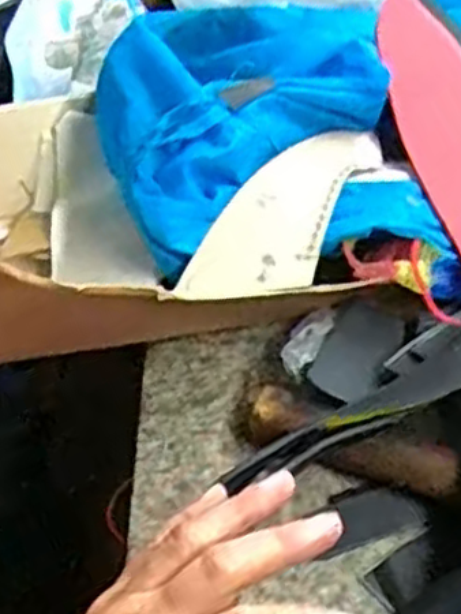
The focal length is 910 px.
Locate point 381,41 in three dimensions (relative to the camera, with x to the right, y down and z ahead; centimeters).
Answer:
(9.6, -16.9, 59.1)

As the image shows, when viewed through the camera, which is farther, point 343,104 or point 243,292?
point 343,104

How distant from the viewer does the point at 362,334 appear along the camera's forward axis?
1.729 feet

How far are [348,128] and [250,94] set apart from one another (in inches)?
2.64

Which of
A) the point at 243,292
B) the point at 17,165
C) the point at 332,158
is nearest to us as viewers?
the point at 243,292

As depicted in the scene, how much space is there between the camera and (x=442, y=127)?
0.561 metres

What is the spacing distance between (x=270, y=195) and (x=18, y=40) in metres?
0.299

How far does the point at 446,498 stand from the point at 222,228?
0.648 feet

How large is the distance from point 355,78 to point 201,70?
103 millimetres

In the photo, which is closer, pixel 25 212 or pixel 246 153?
pixel 246 153

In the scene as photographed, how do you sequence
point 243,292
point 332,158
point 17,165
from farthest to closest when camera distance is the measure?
point 17,165, point 332,158, point 243,292

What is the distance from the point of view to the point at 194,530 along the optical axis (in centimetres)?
34.7

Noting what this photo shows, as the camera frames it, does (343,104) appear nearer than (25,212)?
Yes

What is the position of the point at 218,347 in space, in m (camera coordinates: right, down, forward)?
(-0.007, 0.025, 0.559)

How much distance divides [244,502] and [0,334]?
21.6cm

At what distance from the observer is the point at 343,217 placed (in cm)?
52.0

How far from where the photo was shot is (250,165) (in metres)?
0.546

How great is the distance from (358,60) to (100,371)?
0.328 metres

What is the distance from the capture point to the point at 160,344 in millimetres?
557

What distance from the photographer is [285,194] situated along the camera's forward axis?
541 millimetres

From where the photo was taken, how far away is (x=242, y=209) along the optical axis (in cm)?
53.5

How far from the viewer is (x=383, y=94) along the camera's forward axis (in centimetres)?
57.0

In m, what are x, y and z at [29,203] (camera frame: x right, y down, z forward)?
(-0.142, -0.072, 0.648)
